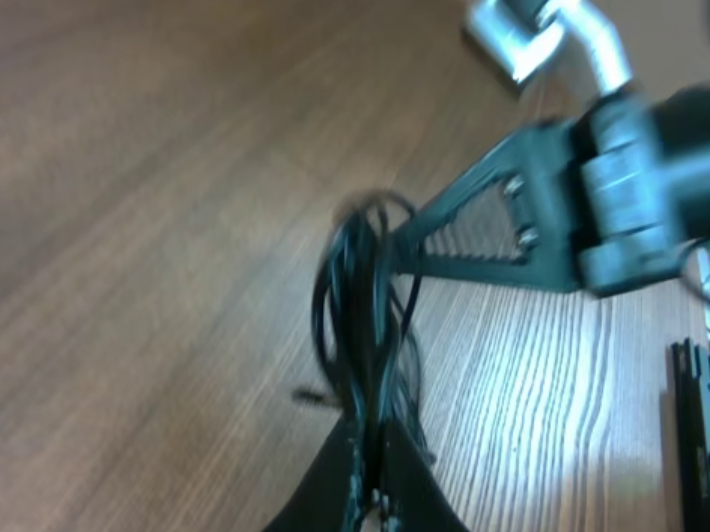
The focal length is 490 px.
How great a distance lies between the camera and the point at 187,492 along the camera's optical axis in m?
0.26

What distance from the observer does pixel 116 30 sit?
0.40 metres

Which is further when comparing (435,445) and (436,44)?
(436,44)

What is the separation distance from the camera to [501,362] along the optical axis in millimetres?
391

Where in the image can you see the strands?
(363, 304)

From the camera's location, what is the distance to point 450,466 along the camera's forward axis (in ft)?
1.08

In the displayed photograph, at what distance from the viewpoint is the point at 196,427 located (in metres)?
0.28

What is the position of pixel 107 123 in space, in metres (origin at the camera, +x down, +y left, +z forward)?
(-0.102, 0.176, 0.354)

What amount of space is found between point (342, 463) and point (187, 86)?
399 millimetres

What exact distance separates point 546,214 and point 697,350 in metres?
0.42

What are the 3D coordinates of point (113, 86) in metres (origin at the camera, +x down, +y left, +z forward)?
(-0.135, 0.181, 0.373)

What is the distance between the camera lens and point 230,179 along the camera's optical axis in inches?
14.71

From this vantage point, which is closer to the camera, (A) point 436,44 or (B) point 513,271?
(B) point 513,271

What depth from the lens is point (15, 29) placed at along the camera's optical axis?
1.193 feet

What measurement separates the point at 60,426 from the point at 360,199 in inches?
10.52

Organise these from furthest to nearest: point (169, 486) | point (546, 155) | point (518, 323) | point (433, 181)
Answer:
point (433, 181), point (518, 323), point (169, 486), point (546, 155)

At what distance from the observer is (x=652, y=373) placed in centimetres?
46.4

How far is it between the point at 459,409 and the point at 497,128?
1.170ft
